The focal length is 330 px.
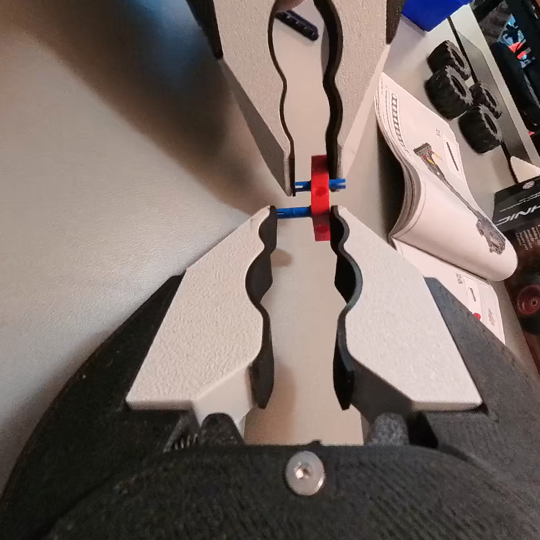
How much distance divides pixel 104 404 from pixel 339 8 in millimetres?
145

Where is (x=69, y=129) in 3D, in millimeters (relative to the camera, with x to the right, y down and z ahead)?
(-77, -56, 135)

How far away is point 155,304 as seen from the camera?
8.8 cm

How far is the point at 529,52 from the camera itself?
188.8 cm

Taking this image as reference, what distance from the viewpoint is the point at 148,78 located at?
161 millimetres

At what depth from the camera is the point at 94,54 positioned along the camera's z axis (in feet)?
0.490

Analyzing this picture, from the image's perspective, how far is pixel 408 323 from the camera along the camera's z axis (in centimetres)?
7.8

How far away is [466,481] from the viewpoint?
0.049 metres

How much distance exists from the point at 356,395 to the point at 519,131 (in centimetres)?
64.8

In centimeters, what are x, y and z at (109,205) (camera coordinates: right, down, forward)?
(-6.1, -2.6, 13.5)

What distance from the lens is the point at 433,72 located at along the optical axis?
372mm

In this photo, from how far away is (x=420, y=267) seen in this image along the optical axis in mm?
225

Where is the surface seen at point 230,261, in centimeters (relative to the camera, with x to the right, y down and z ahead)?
(-1.1, -0.4, 10.1)

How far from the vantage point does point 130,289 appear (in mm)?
131

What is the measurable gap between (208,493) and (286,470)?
1.1 cm
